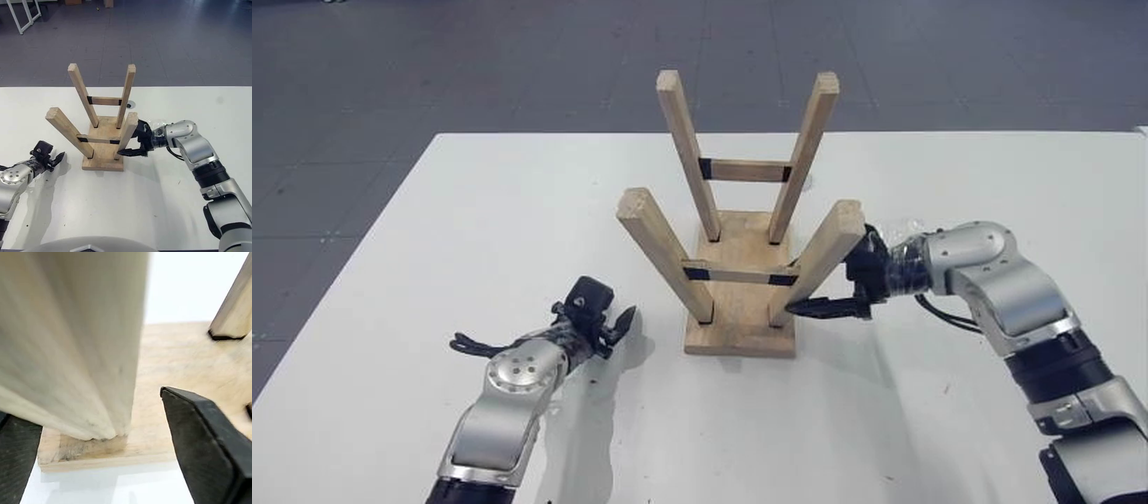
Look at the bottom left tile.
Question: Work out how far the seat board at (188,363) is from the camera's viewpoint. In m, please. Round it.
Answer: approximately 0.19 meters

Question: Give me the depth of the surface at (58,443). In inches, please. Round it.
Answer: approximately 5 inches

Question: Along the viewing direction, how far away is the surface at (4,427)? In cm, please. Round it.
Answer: approximately 6 centimeters

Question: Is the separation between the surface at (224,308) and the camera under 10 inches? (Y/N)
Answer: Y

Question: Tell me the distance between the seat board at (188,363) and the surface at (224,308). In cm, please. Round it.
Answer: approximately 6 centimeters

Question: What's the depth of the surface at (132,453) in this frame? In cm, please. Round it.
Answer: approximately 13 centimeters

